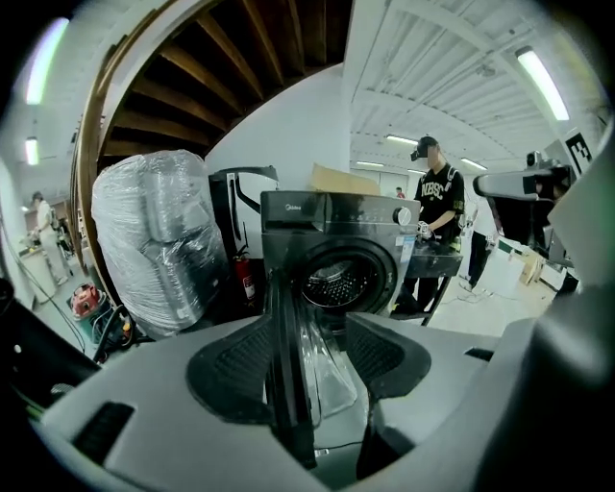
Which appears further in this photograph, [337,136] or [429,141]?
[337,136]

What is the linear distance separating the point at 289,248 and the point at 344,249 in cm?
18.4

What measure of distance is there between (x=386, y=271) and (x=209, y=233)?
93.0cm

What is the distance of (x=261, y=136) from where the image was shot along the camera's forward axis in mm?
1350

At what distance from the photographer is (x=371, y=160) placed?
4.995 metres

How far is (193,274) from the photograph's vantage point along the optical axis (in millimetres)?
601

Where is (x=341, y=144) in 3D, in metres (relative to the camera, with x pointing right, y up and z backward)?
(0.369, 1.124, -1.420)

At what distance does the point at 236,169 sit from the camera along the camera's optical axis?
41.57 inches

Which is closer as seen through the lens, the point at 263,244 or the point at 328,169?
the point at 263,244

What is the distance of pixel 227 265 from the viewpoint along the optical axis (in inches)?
35.89

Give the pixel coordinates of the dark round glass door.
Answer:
[338, 281]

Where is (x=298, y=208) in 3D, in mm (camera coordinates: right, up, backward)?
(-31, 111, -431)

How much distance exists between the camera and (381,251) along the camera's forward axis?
1.640 feet

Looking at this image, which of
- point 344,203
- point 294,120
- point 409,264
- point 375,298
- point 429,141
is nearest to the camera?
point 344,203

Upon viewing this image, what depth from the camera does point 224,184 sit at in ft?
3.483

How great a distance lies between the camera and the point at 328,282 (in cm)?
93.3

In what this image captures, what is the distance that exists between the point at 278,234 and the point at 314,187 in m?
0.633

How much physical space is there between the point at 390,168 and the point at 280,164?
5.497 metres
